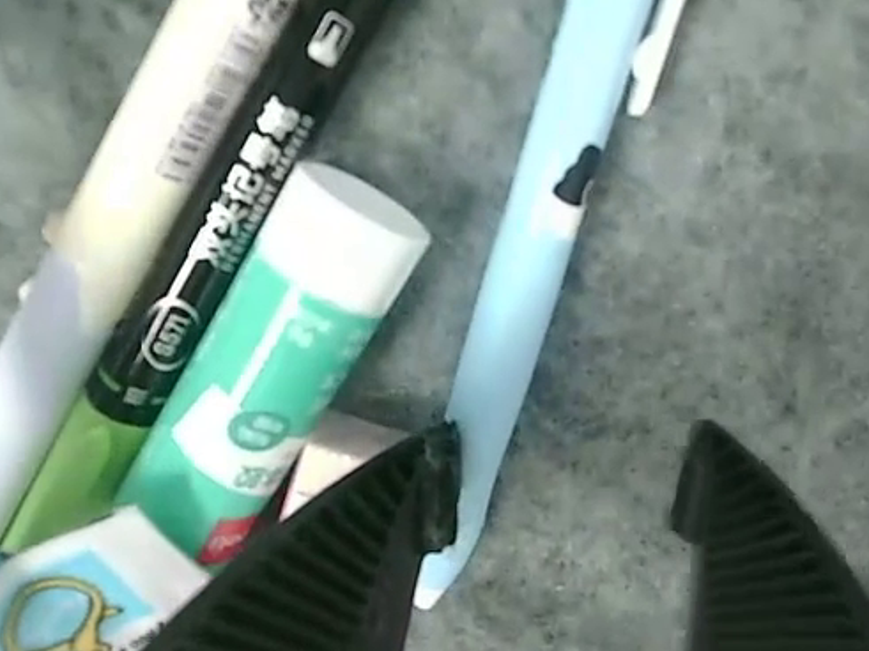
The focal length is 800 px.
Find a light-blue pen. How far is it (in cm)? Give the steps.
Position in the image: (544, 193)
Edges: (497, 233), (569, 257)
Span in the image = √((569 - 497)² + (257 - 233)²) = 76 px
True span ≈ 1.1 cm
Depth = focal length × true span / span in the image = 800 × 1.1 / 76 = 11.6 cm
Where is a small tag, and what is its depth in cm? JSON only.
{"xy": [45, 620], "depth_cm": 9.6}
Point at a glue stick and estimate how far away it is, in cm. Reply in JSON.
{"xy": [278, 372], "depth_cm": 10.1}
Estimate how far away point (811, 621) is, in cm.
8.7
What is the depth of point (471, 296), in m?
0.119
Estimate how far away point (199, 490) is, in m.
0.106
